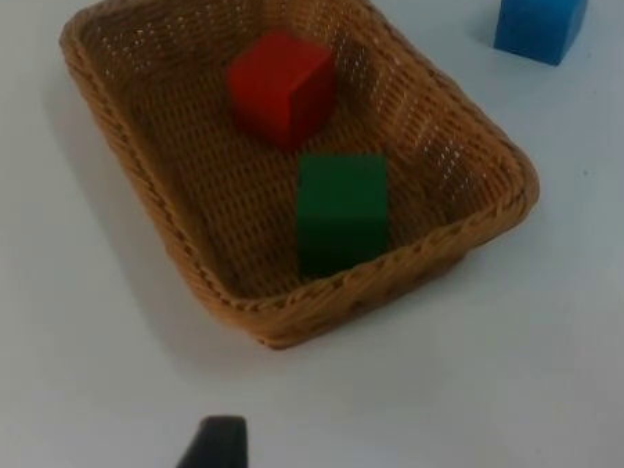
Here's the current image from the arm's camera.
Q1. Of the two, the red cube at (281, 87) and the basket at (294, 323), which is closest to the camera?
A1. The basket, it seems.

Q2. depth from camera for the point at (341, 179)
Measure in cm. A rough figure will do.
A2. The point at (341, 179) sits about 46cm away.

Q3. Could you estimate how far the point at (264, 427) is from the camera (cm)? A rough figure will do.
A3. Somewhere near 44cm.

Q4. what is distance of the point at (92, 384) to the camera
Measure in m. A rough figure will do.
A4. 0.45m.

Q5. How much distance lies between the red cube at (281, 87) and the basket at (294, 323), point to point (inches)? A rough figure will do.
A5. The distance is about 7in.

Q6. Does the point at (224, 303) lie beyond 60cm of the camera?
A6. no

